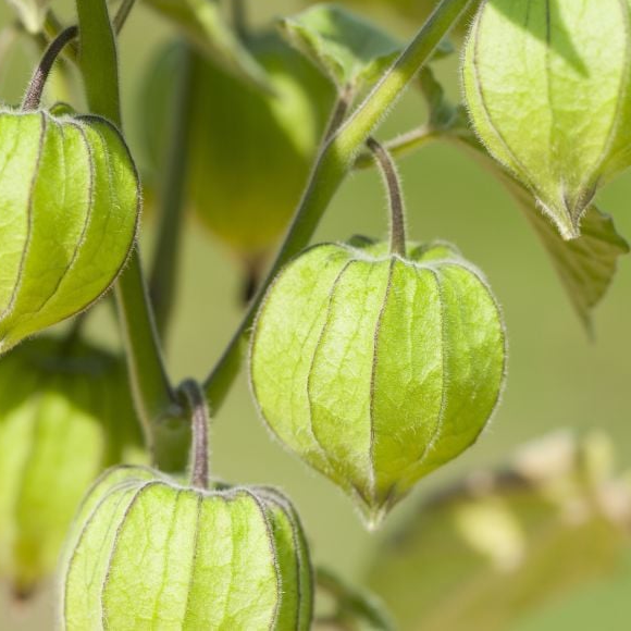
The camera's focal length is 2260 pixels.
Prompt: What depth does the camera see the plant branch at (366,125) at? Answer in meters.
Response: 0.299

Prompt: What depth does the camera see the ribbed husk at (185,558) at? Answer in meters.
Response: 0.292

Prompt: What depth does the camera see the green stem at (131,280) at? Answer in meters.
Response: 0.301

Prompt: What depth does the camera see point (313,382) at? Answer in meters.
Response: 0.295

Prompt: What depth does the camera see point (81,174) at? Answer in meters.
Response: 0.277

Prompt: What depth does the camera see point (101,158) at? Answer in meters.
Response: 0.279

